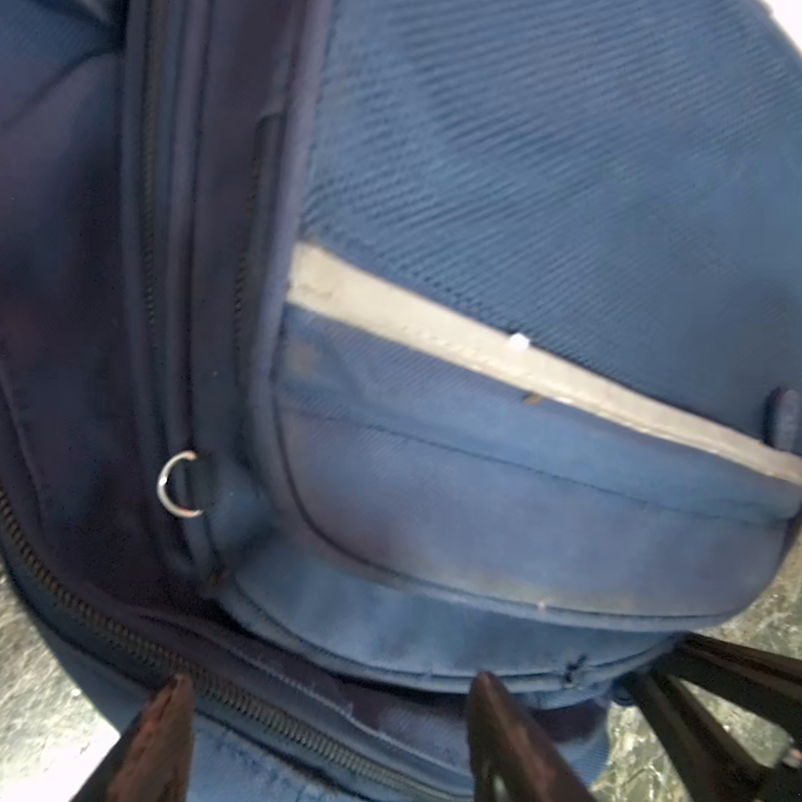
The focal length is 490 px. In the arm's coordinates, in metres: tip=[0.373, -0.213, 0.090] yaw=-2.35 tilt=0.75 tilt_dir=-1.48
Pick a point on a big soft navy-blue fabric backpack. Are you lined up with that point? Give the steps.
Big soft navy-blue fabric backpack: at (406, 281)
Going straight down, the gripper lands at: (307, 682)
Offset right in the picture ≈ 0.007 m
Offset up in the picture ≈ 0.073 m
Picture right, in the arm's axes = (cos(yaw), sin(yaw)) = (cos(-2.35), sin(-2.35)) = (-0.703, -0.711)
Picture up, in the arm's axes = (-sin(yaw), cos(yaw)) = (0.711, -0.703)
Move = offset right · picture right + offset up · picture up = 0.007 · (-0.703, -0.711) + 0.073 · (0.711, -0.703) = (0.047, -0.056) m
New position = tip + move = (0.373, -0.213) + (0.047, -0.056) = (0.420, -0.269) m
Distance to move = √(0.047² + (-0.056)²) = 0.073 m
Lined up (within 0.02 m)? 0.073 ≥ 0.02, so no
